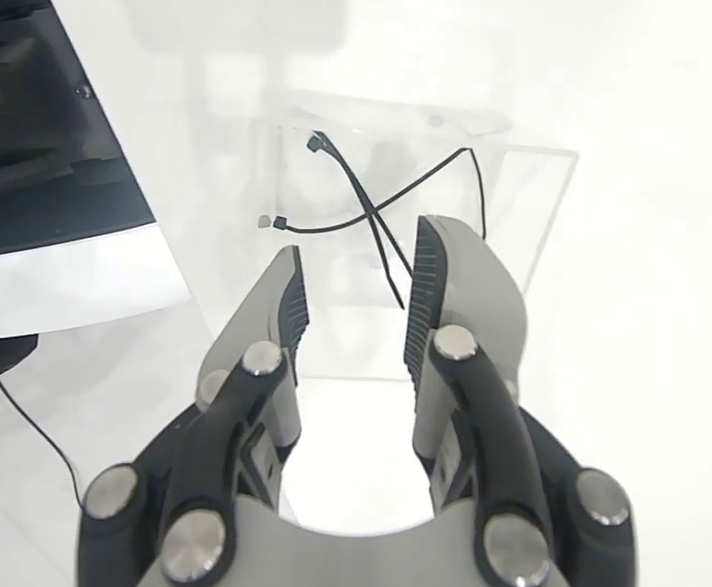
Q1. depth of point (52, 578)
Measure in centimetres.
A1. 153.8 centimetres

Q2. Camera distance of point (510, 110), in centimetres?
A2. 14.8 centimetres

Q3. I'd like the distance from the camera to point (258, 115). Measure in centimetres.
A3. 14.5 centimetres

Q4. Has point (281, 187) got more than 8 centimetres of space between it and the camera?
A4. yes

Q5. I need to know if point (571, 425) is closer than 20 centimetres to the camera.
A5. no

